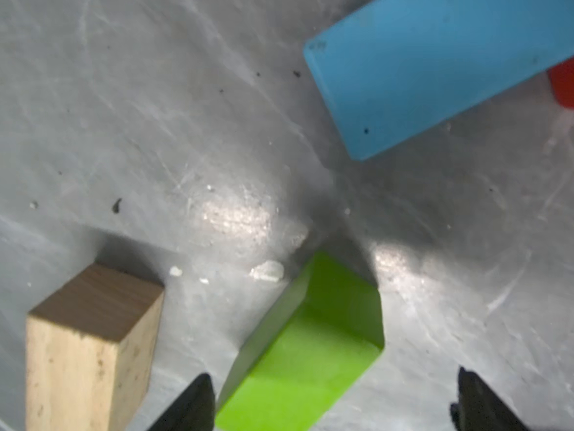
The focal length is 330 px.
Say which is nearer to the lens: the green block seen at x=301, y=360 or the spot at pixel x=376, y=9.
spot at pixel x=376, y=9
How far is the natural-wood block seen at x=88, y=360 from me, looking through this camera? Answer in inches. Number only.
4.6
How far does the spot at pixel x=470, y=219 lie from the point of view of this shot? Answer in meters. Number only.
0.109
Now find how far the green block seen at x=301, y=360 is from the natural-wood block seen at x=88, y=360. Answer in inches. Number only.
2.8
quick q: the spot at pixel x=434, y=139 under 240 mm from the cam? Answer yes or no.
Yes
